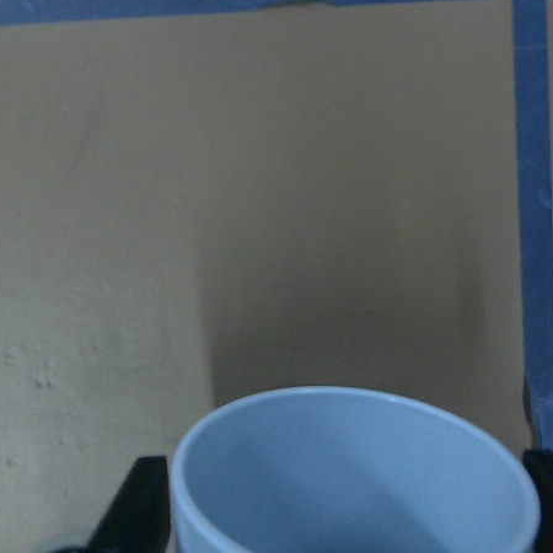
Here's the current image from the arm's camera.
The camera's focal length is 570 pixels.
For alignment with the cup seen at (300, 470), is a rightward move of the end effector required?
nope
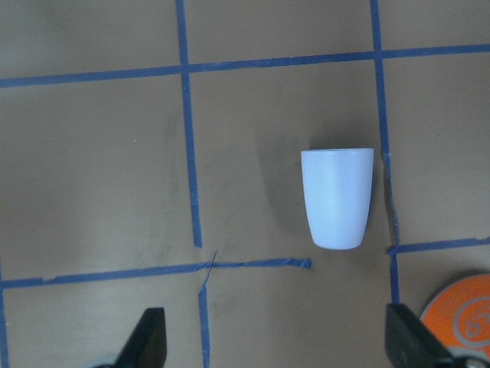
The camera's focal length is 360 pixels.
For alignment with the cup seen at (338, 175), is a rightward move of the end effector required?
yep
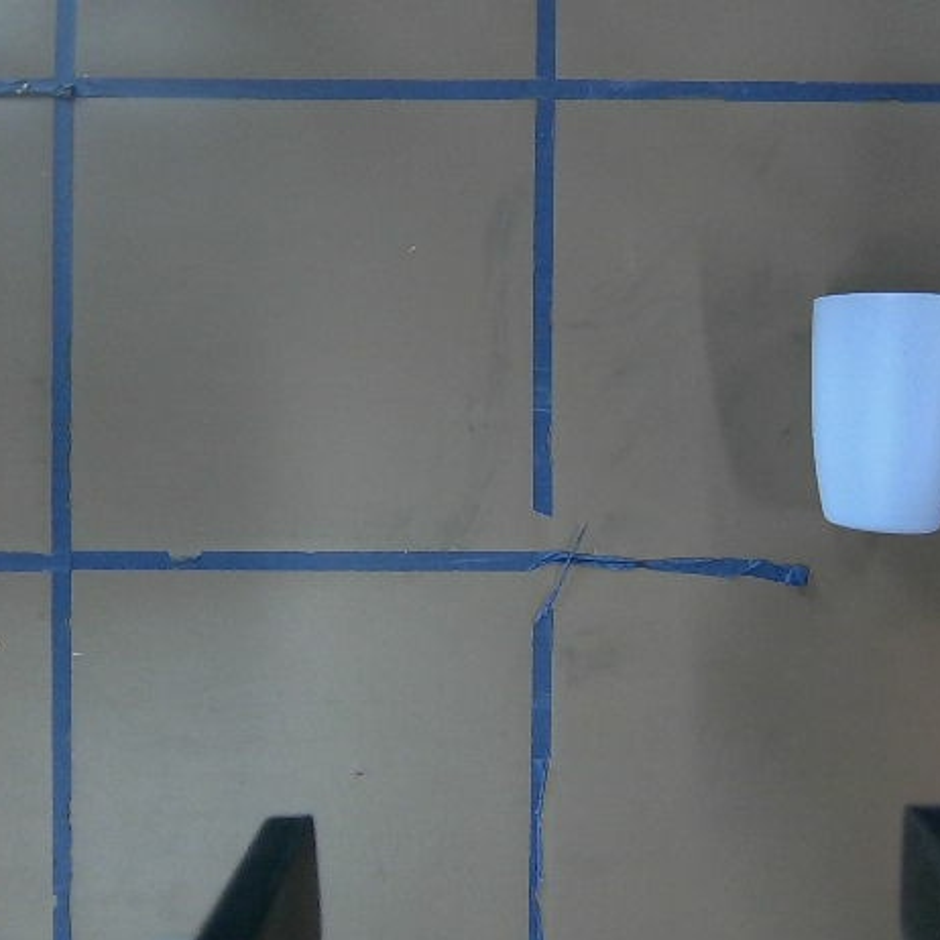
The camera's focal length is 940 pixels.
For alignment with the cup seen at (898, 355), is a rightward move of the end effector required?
yep
